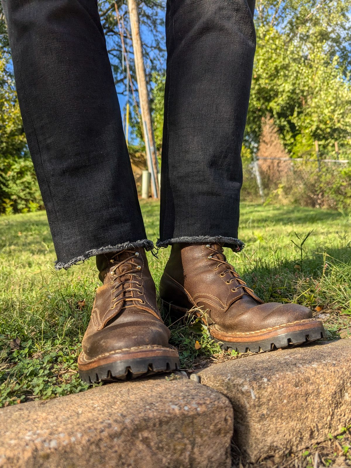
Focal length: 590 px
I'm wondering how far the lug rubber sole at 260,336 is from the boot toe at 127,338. 18.8 cm.
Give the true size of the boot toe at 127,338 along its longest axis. 10.6 cm.
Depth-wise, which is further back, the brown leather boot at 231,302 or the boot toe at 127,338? The brown leather boot.
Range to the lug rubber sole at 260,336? 79.2 cm.
